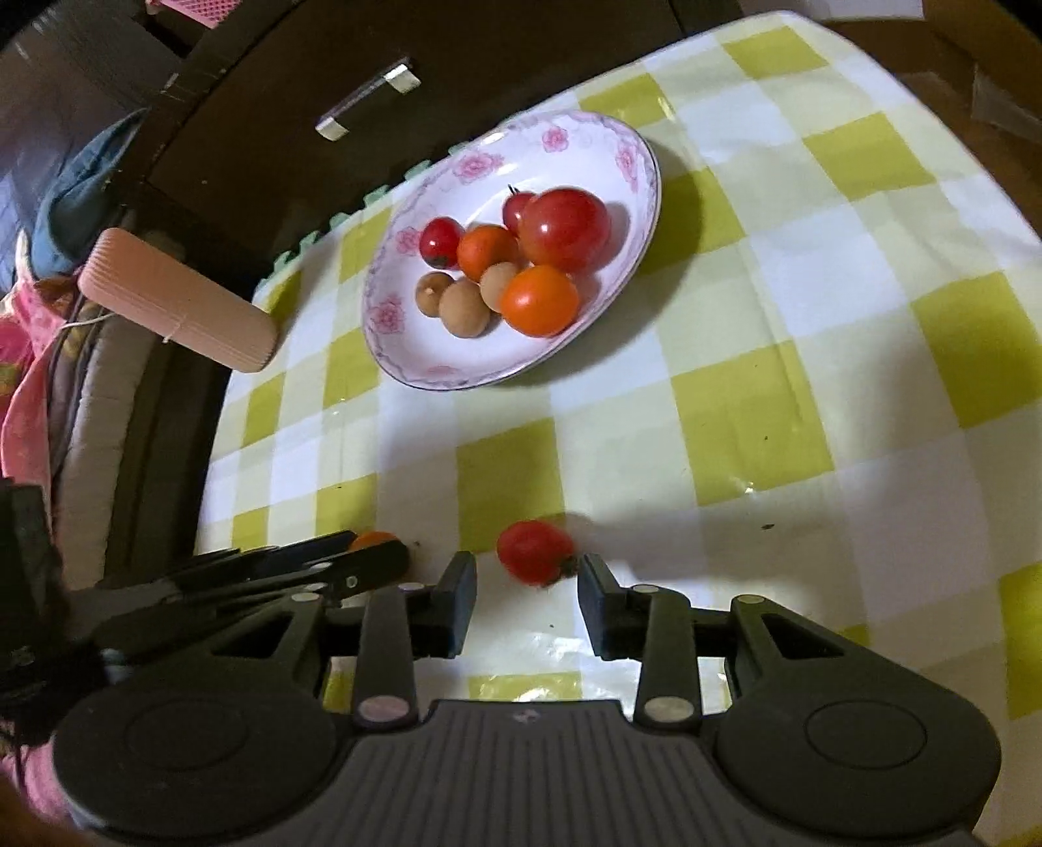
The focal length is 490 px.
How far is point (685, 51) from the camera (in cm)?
23.2
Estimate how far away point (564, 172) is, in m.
0.248
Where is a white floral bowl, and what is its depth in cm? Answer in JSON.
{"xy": [591, 151], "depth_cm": 23.1}
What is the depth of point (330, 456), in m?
0.294
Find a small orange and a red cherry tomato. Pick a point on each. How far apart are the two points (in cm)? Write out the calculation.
Small orange: at (540, 298), depth ≈ 19.9 cm
Red cherry tomato: at (566, 225), depth ≈ 19.5 cm
Difference across the image ≈ 3.6 cm
Depth difference = 19.9 - 19.5 = 0.4 cm
Straight-line distance = √(difference across the image² + depth difference²) = √(3.6² + 0.4²) = 3.6 cm
